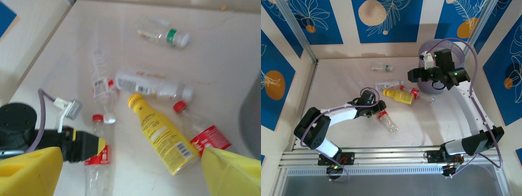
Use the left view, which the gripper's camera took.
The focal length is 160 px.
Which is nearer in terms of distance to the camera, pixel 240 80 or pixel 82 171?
pixel 240 80

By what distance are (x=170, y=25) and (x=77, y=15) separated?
0.436 m

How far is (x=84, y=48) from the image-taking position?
60.8cm

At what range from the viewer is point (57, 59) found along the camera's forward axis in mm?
645

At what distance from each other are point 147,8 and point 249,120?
0.473 m

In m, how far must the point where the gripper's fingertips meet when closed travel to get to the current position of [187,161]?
0.229

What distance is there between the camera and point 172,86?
36.1 cm

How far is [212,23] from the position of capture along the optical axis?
17.70 inches

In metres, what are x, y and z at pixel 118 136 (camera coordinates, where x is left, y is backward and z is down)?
(0.030, -0.431, 0.105)

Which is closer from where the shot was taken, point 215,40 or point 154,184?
point 154,184

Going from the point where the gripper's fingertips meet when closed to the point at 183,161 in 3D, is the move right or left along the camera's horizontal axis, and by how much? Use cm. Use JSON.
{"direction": "right", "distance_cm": 9.5}

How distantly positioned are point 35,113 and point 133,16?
0.473 m

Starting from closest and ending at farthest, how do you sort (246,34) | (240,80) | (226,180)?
(226,180)
(240,80)
(246,34)

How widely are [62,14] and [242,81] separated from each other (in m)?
0.808

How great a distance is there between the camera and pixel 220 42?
0.420m

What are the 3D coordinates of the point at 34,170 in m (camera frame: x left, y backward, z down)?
(0.042, -0.069, 0.032)

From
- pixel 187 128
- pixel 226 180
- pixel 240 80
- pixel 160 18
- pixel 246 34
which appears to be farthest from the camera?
pixel 160 18

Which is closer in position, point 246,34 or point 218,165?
point 218,165

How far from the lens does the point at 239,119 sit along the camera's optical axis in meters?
0.342

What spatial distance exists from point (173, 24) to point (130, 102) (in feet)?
0.956

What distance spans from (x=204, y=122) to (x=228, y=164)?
0.890 ft

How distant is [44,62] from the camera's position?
2.197 feet

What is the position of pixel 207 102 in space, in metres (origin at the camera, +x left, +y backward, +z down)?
(-0.184, -0.381, 0.010)

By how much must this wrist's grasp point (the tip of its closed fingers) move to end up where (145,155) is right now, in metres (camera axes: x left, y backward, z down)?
(-0.038, -0.295, 0.106)

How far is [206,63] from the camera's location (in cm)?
41.5

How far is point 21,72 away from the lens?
0.712 m

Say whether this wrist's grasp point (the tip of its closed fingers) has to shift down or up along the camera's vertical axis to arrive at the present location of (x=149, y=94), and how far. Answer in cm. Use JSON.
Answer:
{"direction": "up", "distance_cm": 4.2}
